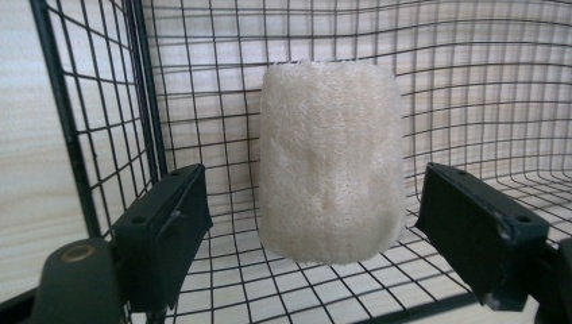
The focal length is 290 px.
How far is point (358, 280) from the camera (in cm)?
19.4
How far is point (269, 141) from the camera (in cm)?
11.8
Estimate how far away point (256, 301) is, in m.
0.179
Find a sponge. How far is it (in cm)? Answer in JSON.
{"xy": [332, 196], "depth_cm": 10.8}
